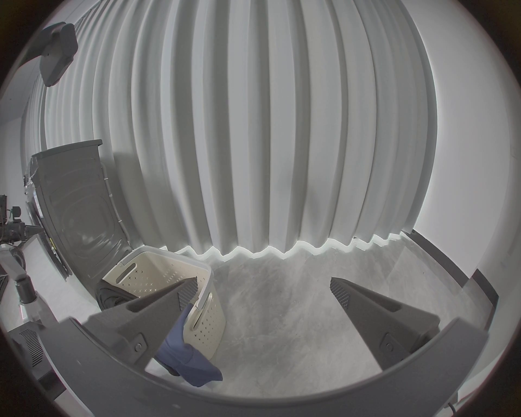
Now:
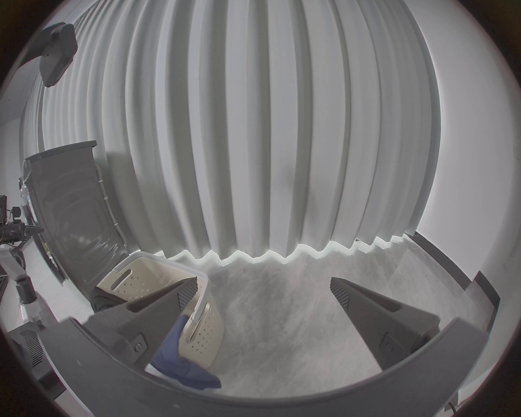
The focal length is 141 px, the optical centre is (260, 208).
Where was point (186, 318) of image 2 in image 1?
[191, 306]
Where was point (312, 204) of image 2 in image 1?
[310, 202]
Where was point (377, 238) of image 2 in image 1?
[375, 235]
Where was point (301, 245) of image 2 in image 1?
[299, 241]
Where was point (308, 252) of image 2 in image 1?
[307, 248]
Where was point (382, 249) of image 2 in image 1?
[380, 246]
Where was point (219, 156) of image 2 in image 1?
[221, 155]
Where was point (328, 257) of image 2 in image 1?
[326, 253]
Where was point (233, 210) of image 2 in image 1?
[235, 207]
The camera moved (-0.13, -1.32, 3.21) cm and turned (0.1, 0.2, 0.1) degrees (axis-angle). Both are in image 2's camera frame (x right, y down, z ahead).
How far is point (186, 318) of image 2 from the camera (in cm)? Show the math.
In image 1: (191, 306)
Lens distortion: too large to triangulate
Estimated depth ≈ 25.8 cm
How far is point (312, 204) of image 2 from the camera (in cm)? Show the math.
In image 1: (310, 202)
Lens distortion: small
Corrected for the turn = (310, 202) rotated by (-0.1, -0.2, -0.1) degrees = (309, 202)
Parallax in x = 309 − 312 = -3 px, too small to triangulate
Estimated depth ≈ 80.6 cm
